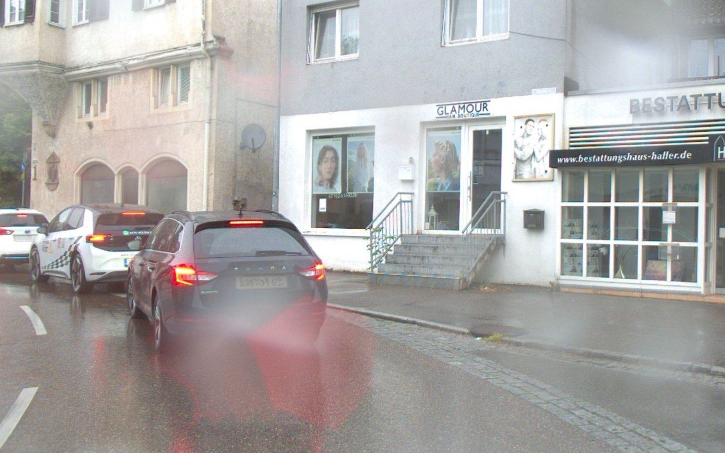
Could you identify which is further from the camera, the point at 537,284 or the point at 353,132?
the point at 353,132

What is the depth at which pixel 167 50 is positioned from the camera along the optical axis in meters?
22.9

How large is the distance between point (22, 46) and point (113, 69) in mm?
3481

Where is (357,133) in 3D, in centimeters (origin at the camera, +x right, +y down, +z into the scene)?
(-11, -208, 1888)

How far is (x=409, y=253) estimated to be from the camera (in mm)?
16531

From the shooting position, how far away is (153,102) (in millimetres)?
23817

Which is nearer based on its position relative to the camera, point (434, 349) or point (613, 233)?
point (434, 349)

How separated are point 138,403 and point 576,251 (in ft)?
32.3

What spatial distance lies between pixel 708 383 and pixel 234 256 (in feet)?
15.4

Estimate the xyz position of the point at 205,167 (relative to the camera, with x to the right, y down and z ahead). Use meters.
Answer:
(-4.25, -1.53, 22.13)

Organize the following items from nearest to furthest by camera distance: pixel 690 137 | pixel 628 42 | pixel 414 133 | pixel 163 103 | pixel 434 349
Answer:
pixel 434 349, pixel 690 137, pixel 414 133, pixel 628 42, pixel 163 103

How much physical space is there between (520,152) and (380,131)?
141 inches

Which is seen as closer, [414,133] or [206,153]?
[414,133]

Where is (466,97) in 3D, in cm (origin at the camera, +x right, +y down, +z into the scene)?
(220, -260, 1694)

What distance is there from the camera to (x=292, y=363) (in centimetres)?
823

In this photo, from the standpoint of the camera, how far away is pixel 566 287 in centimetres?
1508

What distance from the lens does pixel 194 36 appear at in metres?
22.2

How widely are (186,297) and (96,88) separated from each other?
64.5ft

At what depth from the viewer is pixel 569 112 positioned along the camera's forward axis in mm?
15580

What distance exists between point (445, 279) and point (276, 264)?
291 inches

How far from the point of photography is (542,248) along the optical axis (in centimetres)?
1583

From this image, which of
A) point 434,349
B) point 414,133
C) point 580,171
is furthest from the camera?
point 414,133

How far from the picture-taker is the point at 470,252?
1509cm
